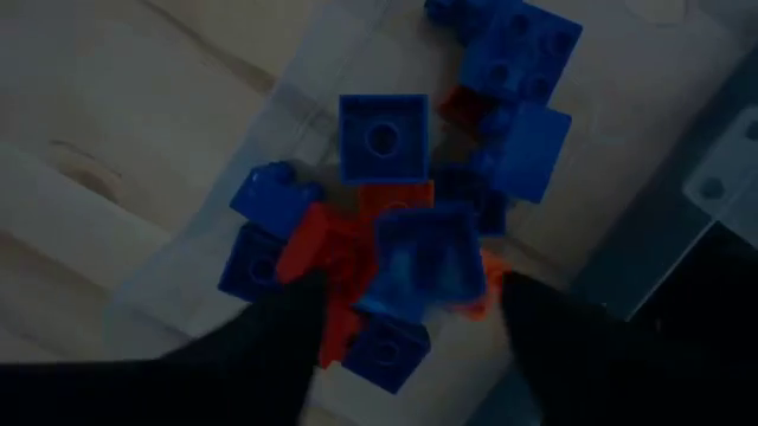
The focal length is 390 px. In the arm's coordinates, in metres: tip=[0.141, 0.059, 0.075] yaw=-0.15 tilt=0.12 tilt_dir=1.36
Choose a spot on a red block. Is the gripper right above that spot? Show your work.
Red block: at (380, 197)
Spot straight below the gripper: (415, 265)
Gap right in the picture ≈ -0.010 m
Gap up in the picture ≈ 0.014 m
Picture right, in the arm's axes = (cos(yaw), sin(yaw)) = (cos(-0.15), sin(-0.15)) = (0.989, -0.149)
Picture up, in the arm's axes = (-sin(yaw), cos(yaw)) = (0.149, 0.989)
Move = gap right × picture right + gap up × picture up = -0.010 × (0.989, -0.149) + 0.014 × (0.149, 0.989) = (-0.008, 0.015) m
New position = tip + move = (0.141, 0.059) + (-0.008, 0.015) = (0.133, 0.074) m
Length of the move = √((-0.008)² + 0.015²) = 0.017 m
Lined up (within 0.02 m)? 0.017 < 0.02, so yes
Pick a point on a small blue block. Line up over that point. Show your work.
Small blue block: at (272, 201)
Spot straight below the gripper: (415, 265)
Gap right in the picture ≈ -0.054 m
Gap up in the picture ≈ 0.011 m
Picture right, in the arm's axes = (cos(yaw), sin(yaw)) = (cos(-0.15), sin(-0.15)) = (0.989, -0.149)
Picture up, in the arm's axes = (-sin(yaw), cos(yaw)) = (0.149, 0.989)
Move = gap right × picture right + gap up × picture up = -0.054 × (0.989, -0.149) + 0.011 × (0.149, 0.989) = (-0.052, 0.019) m
New position = tip + move = (0.141, 0.059) + (-0.052, 0.019) = (0.089, 0.078) m
Length of the move = √((-0.052)² + 0.019²) = 0.055 m
Lined up before the move (within 0.02 m)? 0.055 ≥ 0.02, so no
